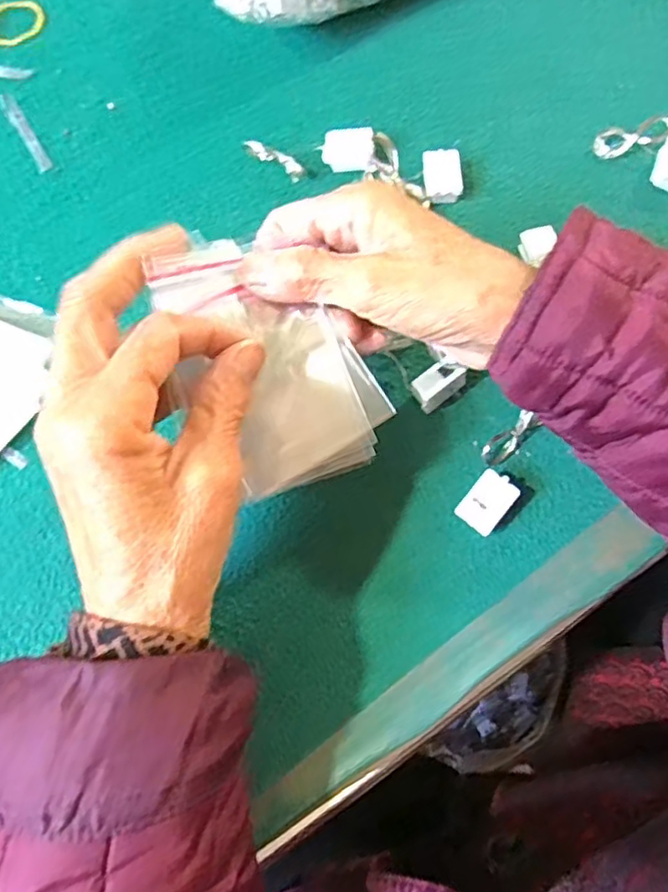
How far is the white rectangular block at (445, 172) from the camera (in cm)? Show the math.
Edge pixels: (443, 149), (443, 203)
Real span ≈ 3.1 cm
Span in pixels = 203 − 149 = 54 px
Focal length ≈ 630 px
Distance from the camera = focal length × real span ÷ span in pixels = 630 × 3.1 ÷ 54 = 36.2 cm
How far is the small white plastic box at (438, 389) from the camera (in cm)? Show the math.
Edge pixels: (419, 405), (467, 368)
Real span ≈ 3.0 cm
Span in pixels = √((467 − 419)² + (405 − 368)²) = 61 px
Distance from the camera = focal length × real span ÷ span in pixels = 630 × 3.0 ÷ 61 = 31.0 cm
